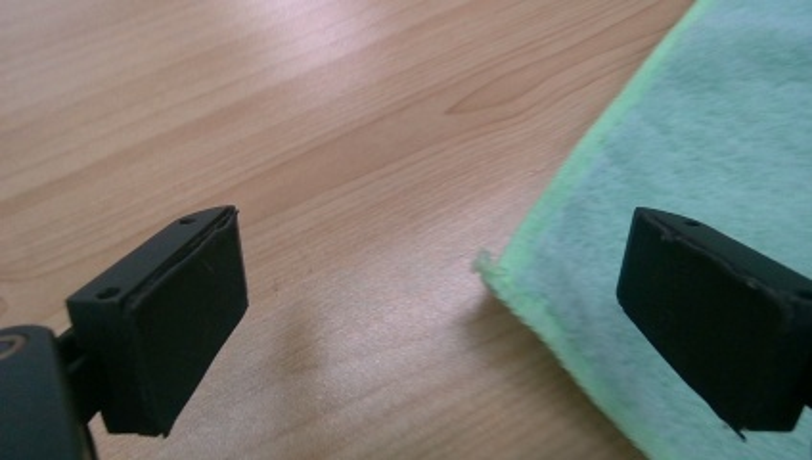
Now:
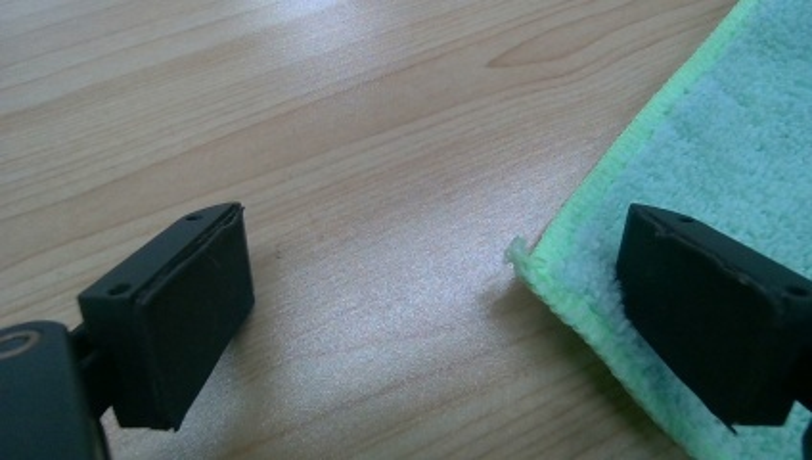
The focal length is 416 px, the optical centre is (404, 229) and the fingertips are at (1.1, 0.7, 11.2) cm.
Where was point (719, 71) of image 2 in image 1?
[643, 105]
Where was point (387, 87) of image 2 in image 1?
[361, 138]
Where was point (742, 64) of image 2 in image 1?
[662, 97]
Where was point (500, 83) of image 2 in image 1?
[457, 128]
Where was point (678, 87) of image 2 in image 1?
[610, 120]
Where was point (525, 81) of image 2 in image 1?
[478, 124]
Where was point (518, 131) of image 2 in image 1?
[472, 169]
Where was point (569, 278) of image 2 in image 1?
[528, 284]
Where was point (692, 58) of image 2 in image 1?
[621, 94]
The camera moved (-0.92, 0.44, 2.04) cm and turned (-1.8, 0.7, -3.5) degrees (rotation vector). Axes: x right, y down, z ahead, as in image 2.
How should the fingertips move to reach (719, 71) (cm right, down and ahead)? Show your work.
Match in image 1: (643, 105)
Lens distortion: small
Corrected for the turn = (643, 105) rotated by (1.8, -0.7, 3.5) degrees = (646, 106)
Disparity in x = 646 - 719 = -73 px
Pixels from centre = 646 - 404 = 242 px
Depth = (focal length * move right - pixels from centre * move ahead) / disparity = (416 * (-0.92) - 242 * 2.04) / (-73) = (-382.72 - 493.68) / (-73) = -876.4 / (-73) = 12.0 cm
Right of the camera = (x - centre x) * depth / focal length = (719 - 404) * 12.0 / 416 = 9.1 cm
Down from the camera = (y - centre y) * depth / focal length = (71 - 229) * 12.0 / 416 = -4.6 cm
Offset = (right, down, depth) - fingertips = (9.1, -4.6, 12.0) - (1.1, 0.7, 11.2) = (8.0, -5.3, 0.8) cm
Between the fingers? no
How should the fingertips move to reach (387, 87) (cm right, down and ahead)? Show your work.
Match in image 1: (361, 138)
Lens distortion: small
Corrected for the turn = (361, 138) rotated by (1.8, -0.7, 3.5) degrees = (362, 121)
Disparity in y = 121 - 87 = 34 px
Pixels from centre = 121 - 229 = -108 px
Depth = (focal length * move down - pixels from centre * move ahead) / disparity = (416 * 0.44 - (-108) * 2.04) / 34 = (183.04 - (-220.32)) / 34 = 403.36 / 34 = 11.9 cm
Right of the camera = (x - centre x) * depth / focal length = (387 - 404) * 11.9 / 416 = -0.5 cm
Down from the camera = (y - centre y) * depth / focal length = (87 - 229) * 11.9 / 416 = -4.1 cm
Offset = (right, down, depth) - fingertips = (-0.5, -4.1, 11.9) - (1.1, 0.7, 11.2) = (-1.6, -4.8, 0.7) cm
Between the fingers? no
